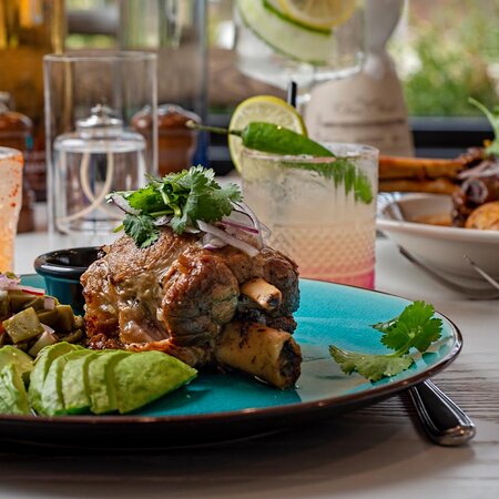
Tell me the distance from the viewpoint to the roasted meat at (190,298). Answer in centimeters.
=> 77.6 cm
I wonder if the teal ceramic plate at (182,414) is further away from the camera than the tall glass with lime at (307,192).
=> no
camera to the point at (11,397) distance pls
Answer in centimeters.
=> 72.3 cm
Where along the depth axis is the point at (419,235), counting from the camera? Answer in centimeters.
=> 102.7 cm
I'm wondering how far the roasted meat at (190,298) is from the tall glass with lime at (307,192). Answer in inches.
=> 9.0 in
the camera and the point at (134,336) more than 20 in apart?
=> yes
